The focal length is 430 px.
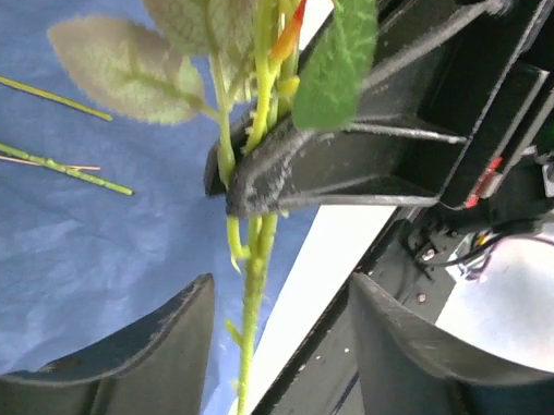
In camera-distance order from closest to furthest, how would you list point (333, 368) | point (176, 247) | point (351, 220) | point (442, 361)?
point (442, 361) → point (176, 247) → point (333, 368) → point (351, 220)

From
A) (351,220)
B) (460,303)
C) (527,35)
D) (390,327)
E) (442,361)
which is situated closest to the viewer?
(442,361)

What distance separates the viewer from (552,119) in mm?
229

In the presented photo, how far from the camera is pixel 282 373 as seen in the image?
38.6 centimetres

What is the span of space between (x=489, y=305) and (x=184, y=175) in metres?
0.459

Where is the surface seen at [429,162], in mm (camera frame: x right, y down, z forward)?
(52, -15, 145)

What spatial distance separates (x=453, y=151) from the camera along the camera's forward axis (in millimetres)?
140

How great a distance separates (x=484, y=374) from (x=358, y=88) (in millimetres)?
76

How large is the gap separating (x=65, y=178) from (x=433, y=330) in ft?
0.994

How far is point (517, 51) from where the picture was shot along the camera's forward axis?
0.123m

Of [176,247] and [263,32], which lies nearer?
[263,32]

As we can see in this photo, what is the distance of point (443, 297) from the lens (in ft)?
1.724

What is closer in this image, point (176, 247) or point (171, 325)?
point (171, 325)

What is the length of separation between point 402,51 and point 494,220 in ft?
1.414

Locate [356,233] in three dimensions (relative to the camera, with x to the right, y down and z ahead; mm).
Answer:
(88, 30, 472)

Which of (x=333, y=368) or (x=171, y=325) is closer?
(x=171, y=325)

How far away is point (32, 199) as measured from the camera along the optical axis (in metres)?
0.305

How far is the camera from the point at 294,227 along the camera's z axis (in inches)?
16.46

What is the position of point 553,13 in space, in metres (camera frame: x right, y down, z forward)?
(0.083, -0.058, 0.128)

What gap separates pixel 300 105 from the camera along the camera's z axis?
109 mm

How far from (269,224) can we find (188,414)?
5.7 cm

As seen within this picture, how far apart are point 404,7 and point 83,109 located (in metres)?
0.290

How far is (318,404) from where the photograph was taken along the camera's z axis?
395 mm
